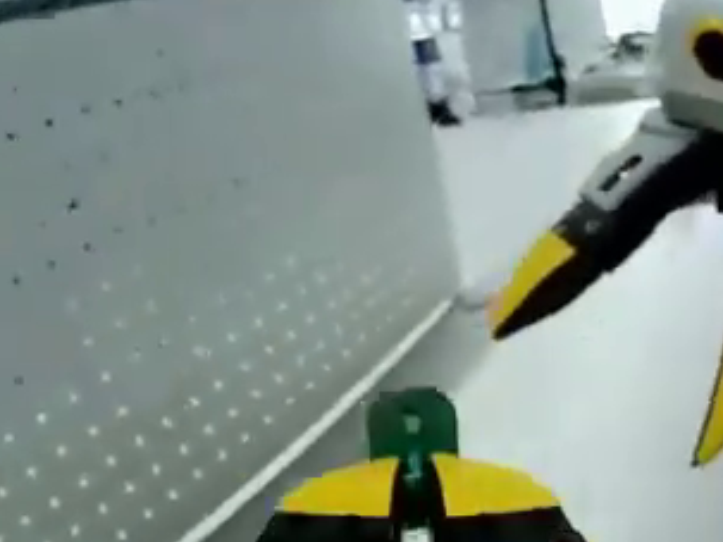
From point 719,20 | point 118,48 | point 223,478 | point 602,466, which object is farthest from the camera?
point 223,478

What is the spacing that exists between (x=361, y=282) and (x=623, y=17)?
5.405 meters

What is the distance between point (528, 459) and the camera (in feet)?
1.132

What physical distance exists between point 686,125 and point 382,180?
33.1 centimetres

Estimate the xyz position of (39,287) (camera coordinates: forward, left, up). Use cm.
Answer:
(25.1, 18.7, -1.4)

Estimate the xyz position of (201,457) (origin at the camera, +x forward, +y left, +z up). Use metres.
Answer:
(0.344, 0.119, -0.138)

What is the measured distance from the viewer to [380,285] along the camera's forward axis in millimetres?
496

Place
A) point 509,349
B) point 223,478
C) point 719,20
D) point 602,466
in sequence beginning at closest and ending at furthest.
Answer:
point 719,20, point 602,466, point 223,478, point 509,349

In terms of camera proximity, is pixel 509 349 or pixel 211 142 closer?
pixel 211 142

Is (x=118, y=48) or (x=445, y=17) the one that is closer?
(x=118, y=48)

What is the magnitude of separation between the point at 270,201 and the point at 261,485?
0.751 feet

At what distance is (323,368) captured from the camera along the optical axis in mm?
440

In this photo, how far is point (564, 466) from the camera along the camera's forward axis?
1.074ft

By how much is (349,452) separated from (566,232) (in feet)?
0.929

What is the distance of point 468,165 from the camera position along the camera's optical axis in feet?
3.994

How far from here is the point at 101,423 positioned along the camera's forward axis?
284 mm

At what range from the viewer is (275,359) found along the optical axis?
1.300 feet

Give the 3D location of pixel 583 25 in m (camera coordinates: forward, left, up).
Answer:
(4.585, -2.356, 2.606)

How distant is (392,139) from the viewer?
1.623 ft

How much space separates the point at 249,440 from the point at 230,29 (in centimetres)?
31.1

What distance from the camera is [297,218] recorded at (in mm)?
406

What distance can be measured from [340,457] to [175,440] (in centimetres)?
13.8
